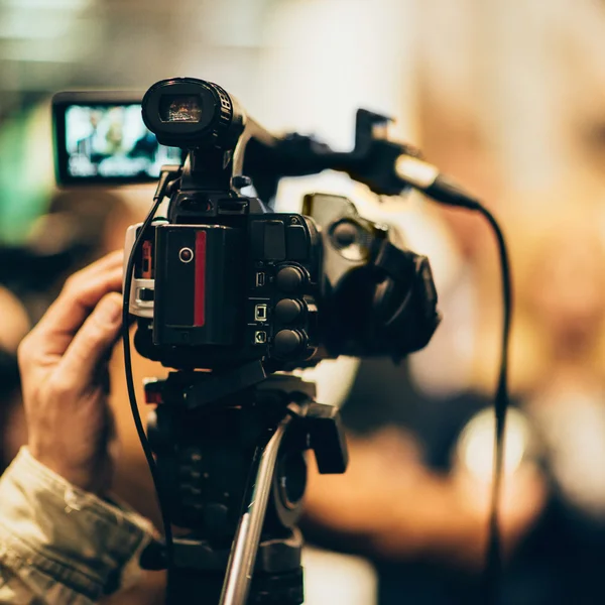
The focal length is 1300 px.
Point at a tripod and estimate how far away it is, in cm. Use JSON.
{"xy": [238, 480], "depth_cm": 79.2}
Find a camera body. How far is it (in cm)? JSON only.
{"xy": [262, 260], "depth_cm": 74.8}
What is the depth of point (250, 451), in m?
0.794
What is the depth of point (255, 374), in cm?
75.6
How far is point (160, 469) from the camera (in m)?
0.807
